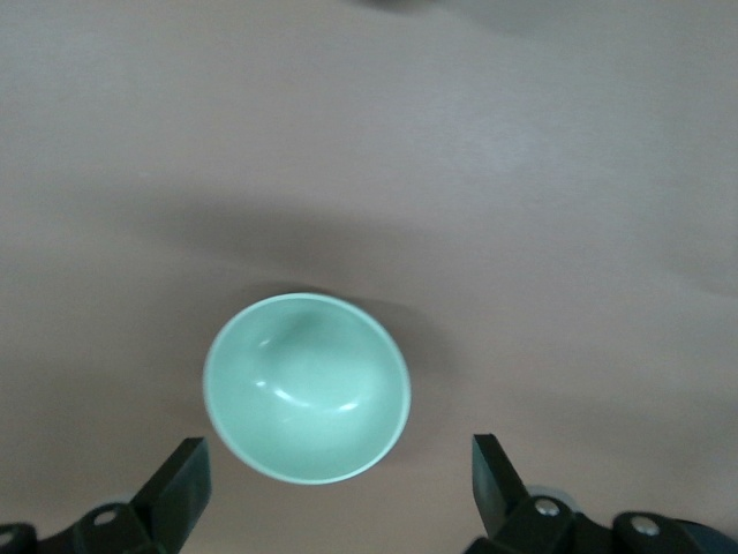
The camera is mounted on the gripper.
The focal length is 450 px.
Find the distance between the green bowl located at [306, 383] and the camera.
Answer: Depth: 0.341 meters.
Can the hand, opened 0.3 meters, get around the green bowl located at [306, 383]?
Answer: Yes.
